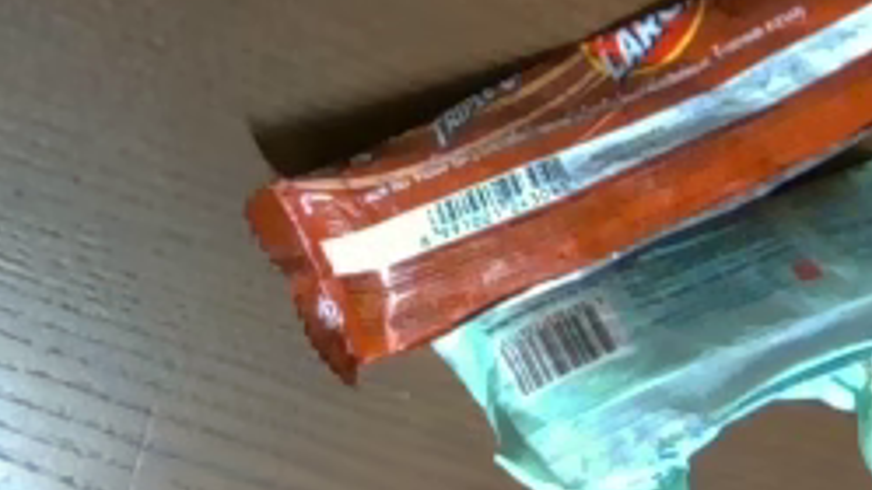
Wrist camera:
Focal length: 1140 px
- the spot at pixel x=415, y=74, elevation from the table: 0.000 metres.
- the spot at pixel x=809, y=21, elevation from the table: 0.021 metres.
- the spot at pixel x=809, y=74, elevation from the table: 0.024 metres.
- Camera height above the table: 0.234 metres.
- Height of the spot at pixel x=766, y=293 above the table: 0.035 metres.
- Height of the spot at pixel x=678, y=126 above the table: 0.023 metres.
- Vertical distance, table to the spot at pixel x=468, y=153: 0.019 metres.
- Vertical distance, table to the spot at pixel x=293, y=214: 0.017 metres.
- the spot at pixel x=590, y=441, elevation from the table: 0.042 metres.
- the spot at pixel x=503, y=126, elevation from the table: 0.016 metres.
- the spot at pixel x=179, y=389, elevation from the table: 0.000 metres.
